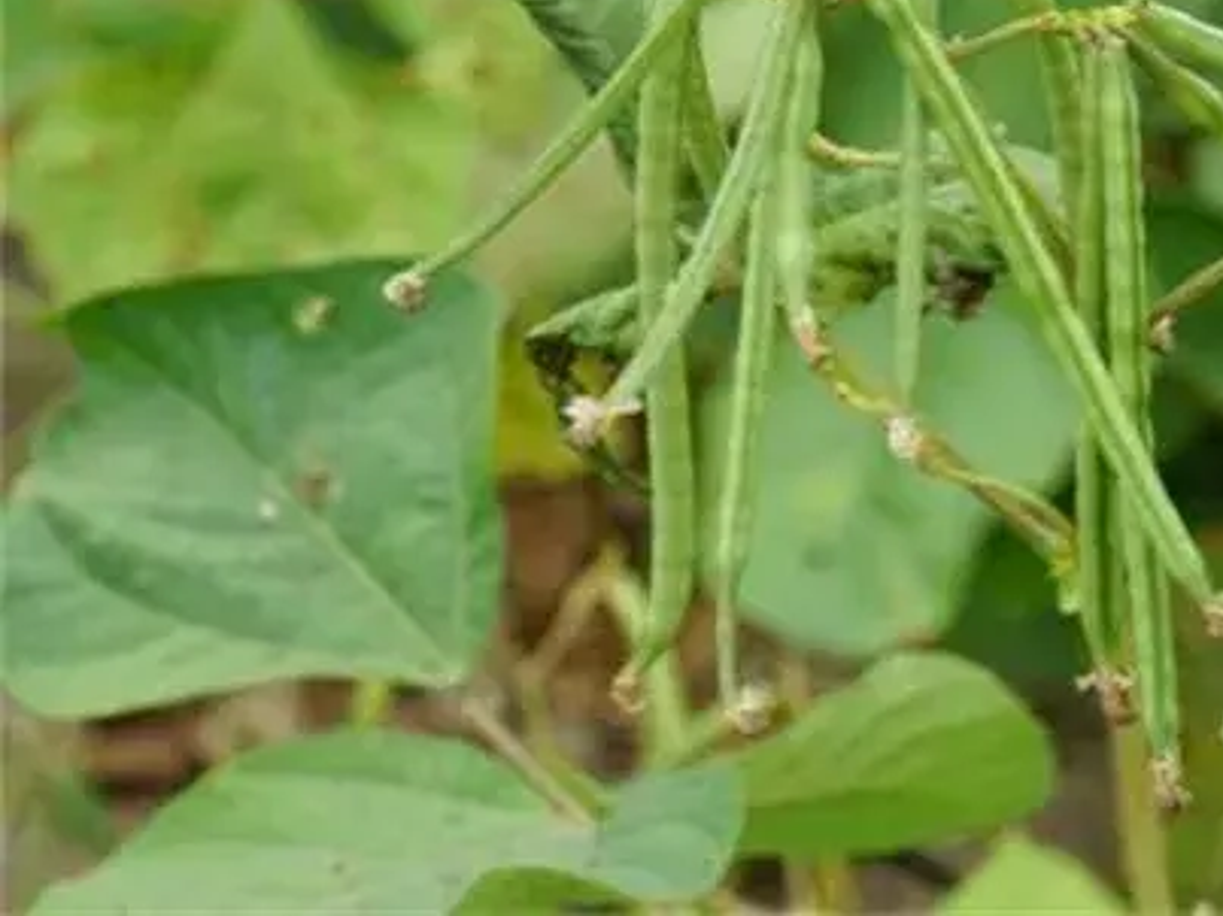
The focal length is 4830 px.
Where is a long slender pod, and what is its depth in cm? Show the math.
Pixel: (1136, 398)
Opposite edges: (1106, 34), (1160, 805)
Size in pixels = sqrt((1160 - 1106)**2 + (805 - 34)**2) = 773 px
Real size ~ 9.8 cm
Depth = focal length * real size / size in pixels = 4830 * 9.8 / 773 = 61.2 cm
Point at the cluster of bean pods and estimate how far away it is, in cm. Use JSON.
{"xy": [1018, 241], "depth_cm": 60.5}
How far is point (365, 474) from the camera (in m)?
0.771
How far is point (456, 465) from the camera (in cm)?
76.7
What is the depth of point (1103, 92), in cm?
60.8
